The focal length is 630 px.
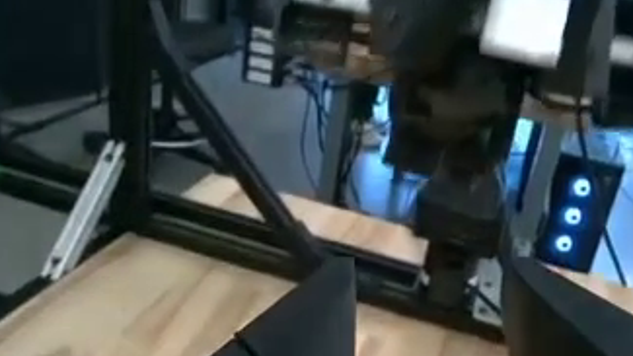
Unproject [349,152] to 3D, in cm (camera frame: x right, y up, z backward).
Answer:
(10.2, 7.4, -186.2)

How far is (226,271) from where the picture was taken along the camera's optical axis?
69.5cm

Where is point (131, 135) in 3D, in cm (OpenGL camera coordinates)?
(-19.2, 4.5, -69.0)

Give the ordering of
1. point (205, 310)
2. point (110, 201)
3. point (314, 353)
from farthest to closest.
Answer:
point (110, 201)
point (205, 310)
point (314, 353)

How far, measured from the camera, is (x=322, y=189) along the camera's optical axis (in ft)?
6.23

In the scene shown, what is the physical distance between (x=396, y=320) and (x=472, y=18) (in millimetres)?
464

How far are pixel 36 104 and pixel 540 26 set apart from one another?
3273mm

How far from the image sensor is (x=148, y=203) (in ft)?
2.41

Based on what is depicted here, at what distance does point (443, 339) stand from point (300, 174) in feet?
6.86

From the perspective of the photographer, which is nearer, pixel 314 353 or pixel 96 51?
pixel 314 353

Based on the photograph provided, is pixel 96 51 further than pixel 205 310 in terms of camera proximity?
Yes

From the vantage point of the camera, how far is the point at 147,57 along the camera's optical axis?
65.0 centimetres

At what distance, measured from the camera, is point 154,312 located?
0.62 metres

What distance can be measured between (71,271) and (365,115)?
1258 millimetres

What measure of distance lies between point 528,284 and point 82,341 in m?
0.55

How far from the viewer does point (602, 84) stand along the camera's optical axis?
23.9 centimetres

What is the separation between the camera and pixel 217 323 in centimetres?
61.0

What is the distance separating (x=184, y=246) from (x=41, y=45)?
270.2cm

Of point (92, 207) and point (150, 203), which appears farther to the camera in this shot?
point (150, 203)

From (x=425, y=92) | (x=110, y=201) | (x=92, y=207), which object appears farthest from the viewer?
(x=110, y=201)

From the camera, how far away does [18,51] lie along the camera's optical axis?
299.3 centimetres

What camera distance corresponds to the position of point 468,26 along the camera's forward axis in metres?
0.23

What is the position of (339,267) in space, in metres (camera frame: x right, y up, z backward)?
(0.004, -0.014, -0.101)
